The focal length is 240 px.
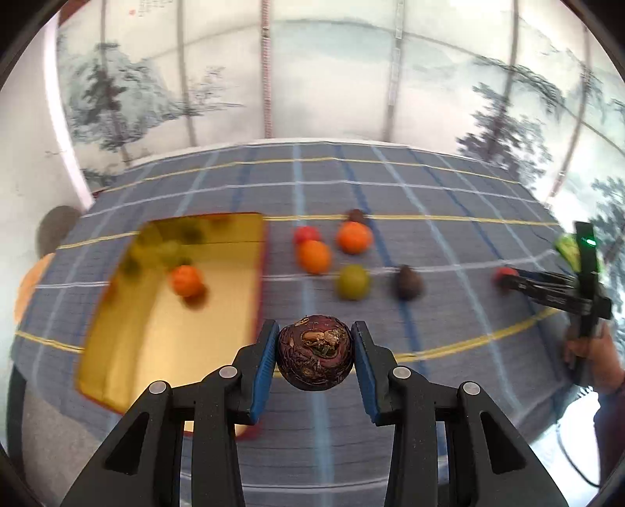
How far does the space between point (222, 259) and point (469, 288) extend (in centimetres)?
32.5

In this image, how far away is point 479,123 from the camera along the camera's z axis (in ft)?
2.312

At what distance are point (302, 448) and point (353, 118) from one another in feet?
3.388

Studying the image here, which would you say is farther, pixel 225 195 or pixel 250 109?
pixel 250 109

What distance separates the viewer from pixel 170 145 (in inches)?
40.82

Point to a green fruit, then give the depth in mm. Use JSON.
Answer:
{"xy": [352, 281], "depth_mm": 239}

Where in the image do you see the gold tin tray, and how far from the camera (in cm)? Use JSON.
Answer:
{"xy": [129, 350], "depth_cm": 19.7}

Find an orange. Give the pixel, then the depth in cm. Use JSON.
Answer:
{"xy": [186, 280], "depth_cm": 23.4}

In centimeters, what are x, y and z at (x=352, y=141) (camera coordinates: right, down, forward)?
(10.9, -34.0, 60.1)

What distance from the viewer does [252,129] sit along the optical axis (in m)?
0.905

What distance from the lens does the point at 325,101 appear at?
79.0 cm

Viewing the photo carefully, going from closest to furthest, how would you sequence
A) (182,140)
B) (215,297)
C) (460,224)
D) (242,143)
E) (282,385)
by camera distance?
1. (282,385)
2. (215,297)
3. (460,224)
4. (242,143)
5. (182,140)

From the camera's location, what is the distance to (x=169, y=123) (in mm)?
938

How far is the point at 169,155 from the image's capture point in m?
0.576

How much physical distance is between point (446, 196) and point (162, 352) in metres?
0.535

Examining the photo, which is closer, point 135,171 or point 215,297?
point 215,297

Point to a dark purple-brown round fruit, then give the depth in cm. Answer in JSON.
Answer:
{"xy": [315, 354], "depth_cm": 9.4}

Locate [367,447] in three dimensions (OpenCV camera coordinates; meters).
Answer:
(0.045, 0.152, 0.152)

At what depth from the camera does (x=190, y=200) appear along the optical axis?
1.282 ft

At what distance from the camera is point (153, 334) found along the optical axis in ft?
0.706

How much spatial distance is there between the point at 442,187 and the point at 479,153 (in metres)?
0.678
